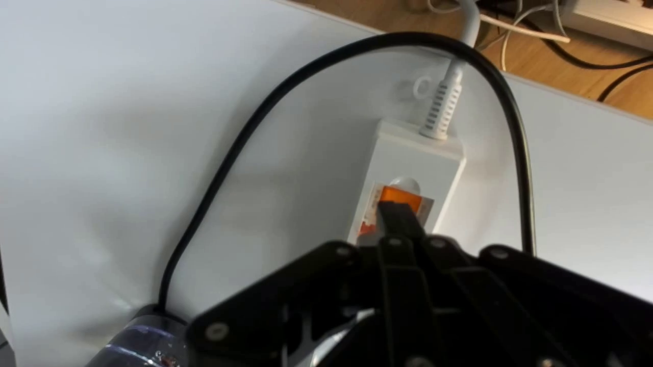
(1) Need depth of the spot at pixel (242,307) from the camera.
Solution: 9 centimeters
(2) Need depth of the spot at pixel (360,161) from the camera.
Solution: 24 centimeters
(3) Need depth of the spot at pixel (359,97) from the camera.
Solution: 22 centimeters
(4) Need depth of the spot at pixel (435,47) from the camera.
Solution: 19 centimeters
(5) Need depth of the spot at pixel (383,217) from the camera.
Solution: 15 centimeters
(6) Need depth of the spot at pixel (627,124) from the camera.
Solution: 20 centimeters
